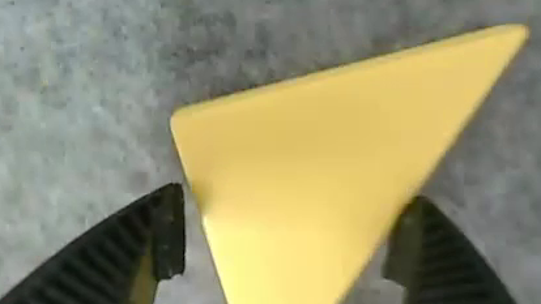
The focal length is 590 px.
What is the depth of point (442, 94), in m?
0.116
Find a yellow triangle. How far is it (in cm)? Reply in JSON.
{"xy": [305, 167], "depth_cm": 11.8}
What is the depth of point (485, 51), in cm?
11.5
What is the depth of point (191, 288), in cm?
13.8
